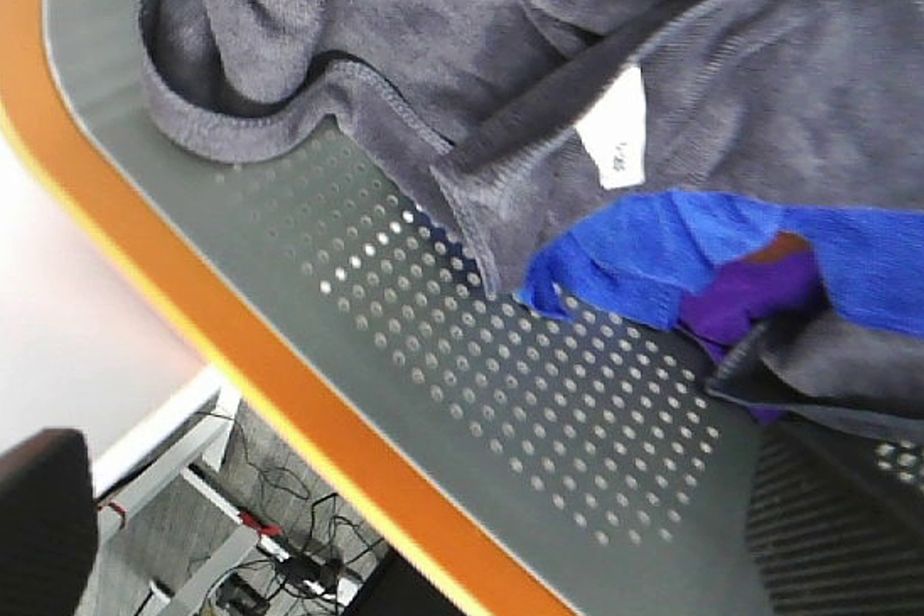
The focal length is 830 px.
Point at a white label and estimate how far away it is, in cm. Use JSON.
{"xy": [616, 135], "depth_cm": 25.5}
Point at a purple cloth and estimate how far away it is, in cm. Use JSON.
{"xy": [747, 296], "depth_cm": 36.2}
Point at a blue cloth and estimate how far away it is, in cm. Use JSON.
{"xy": [680, 245], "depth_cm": 32.9}
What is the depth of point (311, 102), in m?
0.35
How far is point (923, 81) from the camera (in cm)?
23.7
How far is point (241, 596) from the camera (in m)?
3.06
